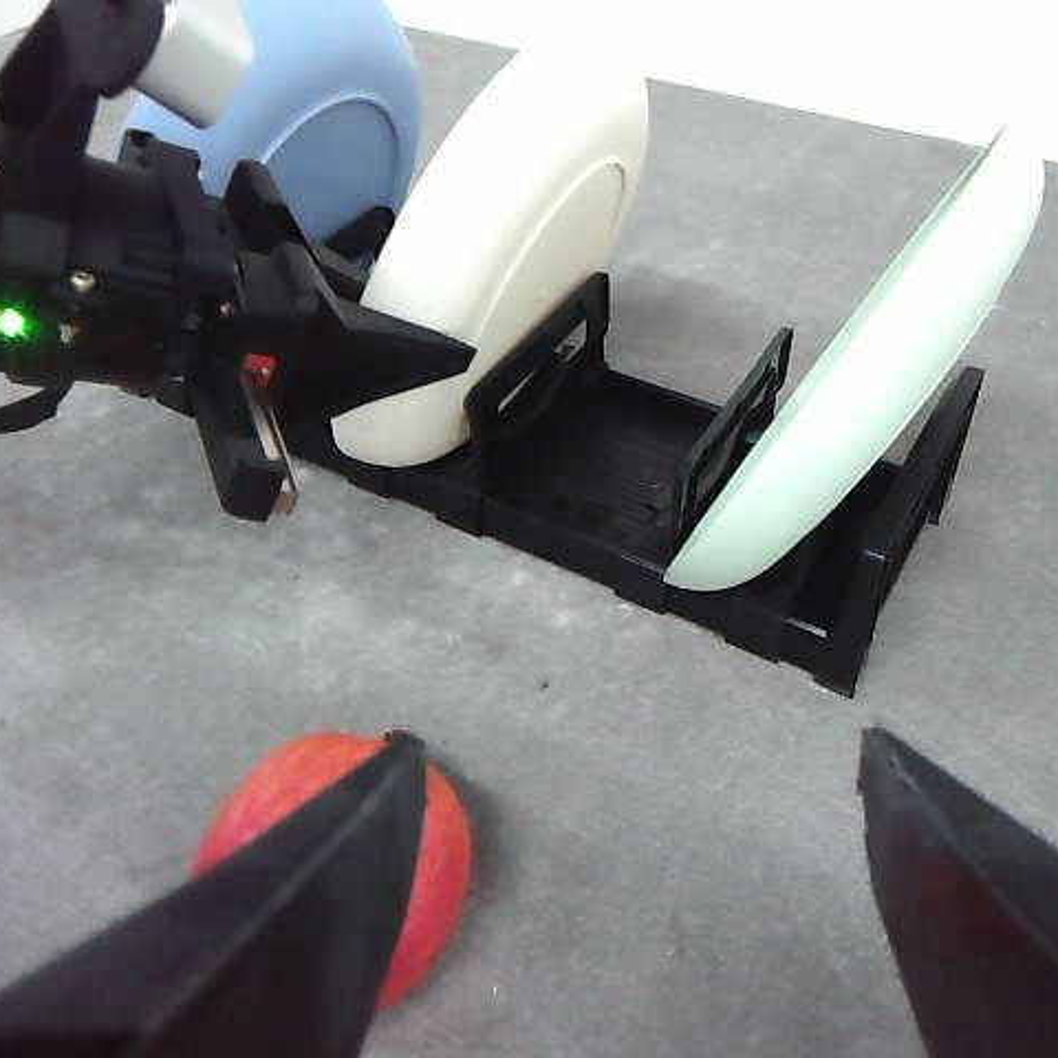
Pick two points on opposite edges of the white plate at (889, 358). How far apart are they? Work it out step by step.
Actual size ~ 16.4 cm
Opposite edges: (711, 590), (1039, 161)
Apparent size = sqrt((1039 - 711)**2 + (590 - 161)**2) = 540 px
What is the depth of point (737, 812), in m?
0.348
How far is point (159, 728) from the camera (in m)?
0.372
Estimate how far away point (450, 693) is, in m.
0.384
